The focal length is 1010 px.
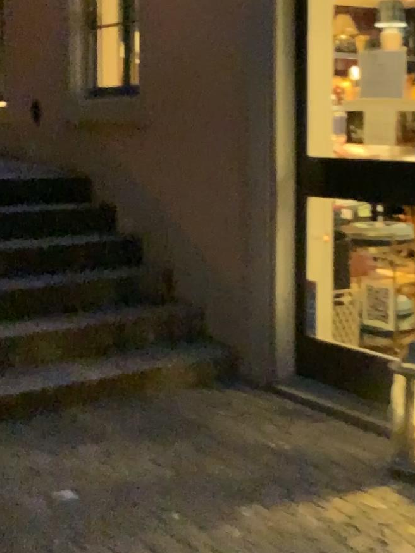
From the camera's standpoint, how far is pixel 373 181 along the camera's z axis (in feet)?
14.6

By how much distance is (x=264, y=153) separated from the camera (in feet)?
15.7

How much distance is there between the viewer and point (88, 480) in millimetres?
3777

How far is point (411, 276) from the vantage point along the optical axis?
4.33m

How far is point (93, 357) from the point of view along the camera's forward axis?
16.3 feet

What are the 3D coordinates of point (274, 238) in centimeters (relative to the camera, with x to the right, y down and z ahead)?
(32, -18, 485)

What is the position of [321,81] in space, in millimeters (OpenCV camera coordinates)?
(522, -892, 4579)

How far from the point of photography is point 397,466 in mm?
3835

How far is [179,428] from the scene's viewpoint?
4347mm

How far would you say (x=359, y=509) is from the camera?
3436mm

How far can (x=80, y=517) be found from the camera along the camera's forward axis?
3.43 m
